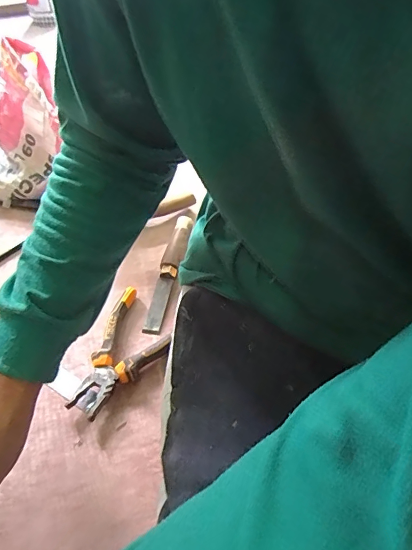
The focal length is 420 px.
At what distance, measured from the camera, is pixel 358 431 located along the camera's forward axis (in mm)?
156

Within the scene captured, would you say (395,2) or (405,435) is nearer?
(405,435)

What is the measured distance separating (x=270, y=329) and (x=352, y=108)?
7.71 inches

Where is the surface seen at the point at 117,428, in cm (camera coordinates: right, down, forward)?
(-10.1, 17.5, 48.4)

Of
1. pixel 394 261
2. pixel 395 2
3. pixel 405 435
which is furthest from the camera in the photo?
pixel 394 261

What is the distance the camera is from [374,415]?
0.150 meters

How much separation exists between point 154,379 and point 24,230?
387mm

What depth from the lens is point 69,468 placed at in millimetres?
457

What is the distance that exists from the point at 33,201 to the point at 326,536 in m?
0.763

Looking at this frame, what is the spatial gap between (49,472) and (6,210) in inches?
19.75

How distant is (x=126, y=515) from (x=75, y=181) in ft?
1.068

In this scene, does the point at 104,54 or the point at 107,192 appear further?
the point at 107,192

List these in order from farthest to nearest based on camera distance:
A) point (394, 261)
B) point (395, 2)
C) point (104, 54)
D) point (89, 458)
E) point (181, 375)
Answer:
point (89, 458) > point (181, 375) > point (104, 54) > point (394, 261) > point (395, 2)

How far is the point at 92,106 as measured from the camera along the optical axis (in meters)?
0.343

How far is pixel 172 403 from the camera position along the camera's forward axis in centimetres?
36.0

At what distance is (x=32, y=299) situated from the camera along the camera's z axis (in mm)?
343

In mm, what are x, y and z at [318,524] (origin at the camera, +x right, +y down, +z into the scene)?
(42, 94, 160)

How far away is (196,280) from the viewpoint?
40.7 centimetres

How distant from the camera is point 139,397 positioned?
1.666 ft

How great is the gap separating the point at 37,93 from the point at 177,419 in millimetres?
574

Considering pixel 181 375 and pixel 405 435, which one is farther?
pixel 181 375

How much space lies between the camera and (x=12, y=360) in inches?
13.04

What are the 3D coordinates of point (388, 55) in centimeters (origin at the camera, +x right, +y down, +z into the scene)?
(7.2, -8.7, 16.9)
